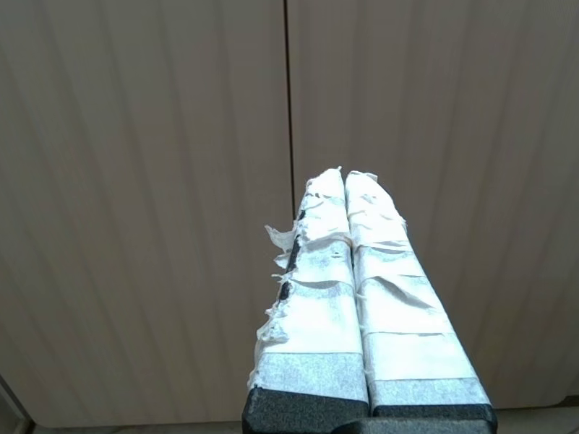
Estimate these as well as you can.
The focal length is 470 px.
How far is the spot at pixel (207, 66) away from the spot at pixel (552, 73) in centimetres?

29.2

How far is the spot at pixel (50, 332) away from the spot at pixel (225, 178) in centimetres?

31.0

How far is the spot at pixel (562, 384) away from the spot at pixel (281, 33) in centimetres?

66.0

Tell me if the spot at pixel (429, 19) is farther away than the spot at pixel (50, 332).

No.

